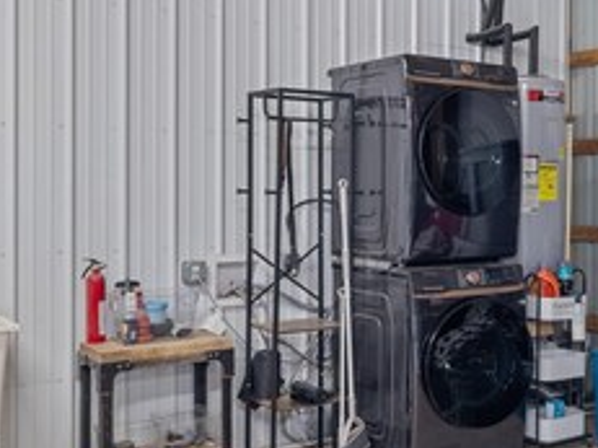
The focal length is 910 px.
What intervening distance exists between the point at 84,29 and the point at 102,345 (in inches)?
53.4

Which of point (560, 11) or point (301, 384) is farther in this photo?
point (560, 11)

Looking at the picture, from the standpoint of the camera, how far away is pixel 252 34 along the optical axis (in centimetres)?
449

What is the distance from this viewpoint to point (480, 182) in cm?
411

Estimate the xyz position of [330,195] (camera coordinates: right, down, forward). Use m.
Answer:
(0.16, -0.14, 4.47)

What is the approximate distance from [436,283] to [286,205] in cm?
95

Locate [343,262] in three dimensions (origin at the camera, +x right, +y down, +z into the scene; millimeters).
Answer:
(213, 175, 4178)

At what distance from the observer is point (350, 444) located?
13.1ft

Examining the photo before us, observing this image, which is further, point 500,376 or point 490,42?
point 490,42

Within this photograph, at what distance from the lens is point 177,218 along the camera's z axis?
434 centimetres

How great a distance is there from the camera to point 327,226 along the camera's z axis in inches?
179

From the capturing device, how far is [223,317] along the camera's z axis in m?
4.37

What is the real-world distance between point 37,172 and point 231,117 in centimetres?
89

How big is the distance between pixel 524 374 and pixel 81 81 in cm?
237

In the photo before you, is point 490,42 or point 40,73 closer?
point 40,73

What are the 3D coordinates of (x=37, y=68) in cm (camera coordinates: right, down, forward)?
(-106, -65, 405)

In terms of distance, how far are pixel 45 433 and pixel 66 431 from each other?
0.27 ft

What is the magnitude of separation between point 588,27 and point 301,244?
233 centimetres

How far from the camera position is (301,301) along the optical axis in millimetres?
4617

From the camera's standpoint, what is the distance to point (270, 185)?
4.50 m

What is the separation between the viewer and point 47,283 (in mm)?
4072
